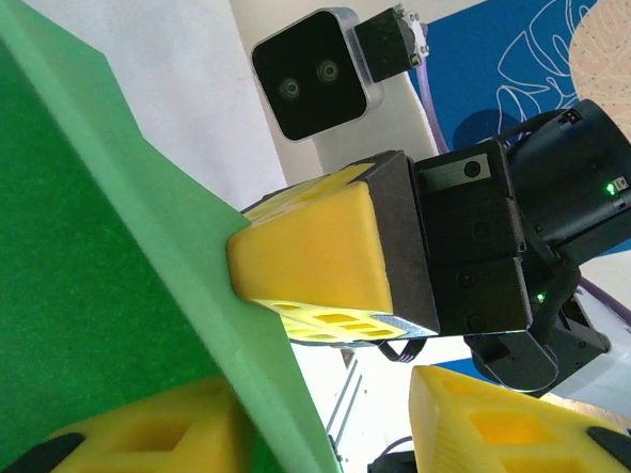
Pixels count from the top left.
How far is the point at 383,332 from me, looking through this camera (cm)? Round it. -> 12
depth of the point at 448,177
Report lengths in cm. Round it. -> 15
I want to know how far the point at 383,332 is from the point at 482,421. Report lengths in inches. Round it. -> 2
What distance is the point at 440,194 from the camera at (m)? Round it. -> 0.15
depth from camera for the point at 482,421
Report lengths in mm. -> 69
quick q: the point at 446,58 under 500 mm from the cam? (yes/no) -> no
